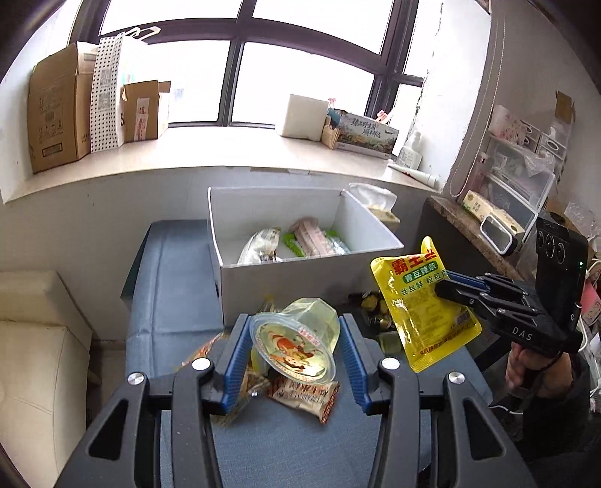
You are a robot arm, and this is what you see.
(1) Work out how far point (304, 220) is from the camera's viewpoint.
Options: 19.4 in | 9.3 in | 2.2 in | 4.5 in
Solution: 19.4 in
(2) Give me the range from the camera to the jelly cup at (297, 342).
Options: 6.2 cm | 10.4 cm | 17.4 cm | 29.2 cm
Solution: 10.4 cm
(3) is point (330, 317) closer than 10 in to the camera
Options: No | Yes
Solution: Yes
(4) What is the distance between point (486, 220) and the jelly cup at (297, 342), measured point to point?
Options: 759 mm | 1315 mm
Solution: 759 mm
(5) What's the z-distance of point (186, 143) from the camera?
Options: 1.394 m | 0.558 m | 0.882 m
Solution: 0.558 m
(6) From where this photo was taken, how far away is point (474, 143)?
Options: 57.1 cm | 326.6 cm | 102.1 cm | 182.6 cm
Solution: 57.1 cm
